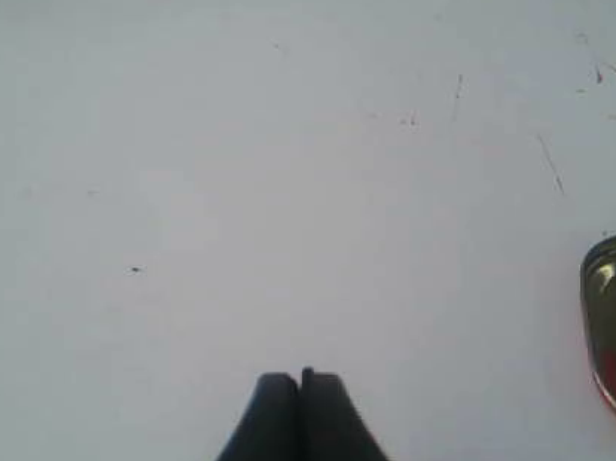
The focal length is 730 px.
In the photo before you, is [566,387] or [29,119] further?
[29,119]

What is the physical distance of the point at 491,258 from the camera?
0.281 metres

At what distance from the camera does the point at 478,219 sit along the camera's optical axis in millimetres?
295

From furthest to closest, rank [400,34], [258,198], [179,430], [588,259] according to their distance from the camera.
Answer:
[400,34] > [258,198] > [588,259] > [179,430]

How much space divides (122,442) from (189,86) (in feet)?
0.620

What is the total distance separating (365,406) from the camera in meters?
0.240

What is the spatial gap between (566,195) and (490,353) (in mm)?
86

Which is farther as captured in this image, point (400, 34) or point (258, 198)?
point (400, 34)

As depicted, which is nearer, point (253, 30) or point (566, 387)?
point (566, 387)

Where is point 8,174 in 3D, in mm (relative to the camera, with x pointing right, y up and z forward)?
(-133, 25, 323)

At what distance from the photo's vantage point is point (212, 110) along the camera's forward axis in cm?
34.8

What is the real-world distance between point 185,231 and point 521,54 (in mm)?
192

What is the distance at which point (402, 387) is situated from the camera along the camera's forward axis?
0.803 ft

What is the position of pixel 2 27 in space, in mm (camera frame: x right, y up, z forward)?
(-170, 113, 405)

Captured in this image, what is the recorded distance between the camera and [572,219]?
0.963ft

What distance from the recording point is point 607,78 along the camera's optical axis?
352 millimetres

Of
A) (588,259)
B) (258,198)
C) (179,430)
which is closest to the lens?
(179,430)

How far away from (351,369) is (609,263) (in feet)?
0.342

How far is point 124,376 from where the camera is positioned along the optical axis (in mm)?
251

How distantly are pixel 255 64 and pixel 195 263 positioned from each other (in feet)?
0.436

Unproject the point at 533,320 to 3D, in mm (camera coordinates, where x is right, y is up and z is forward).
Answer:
(79, -32, 262)

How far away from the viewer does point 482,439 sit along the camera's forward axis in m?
0.232
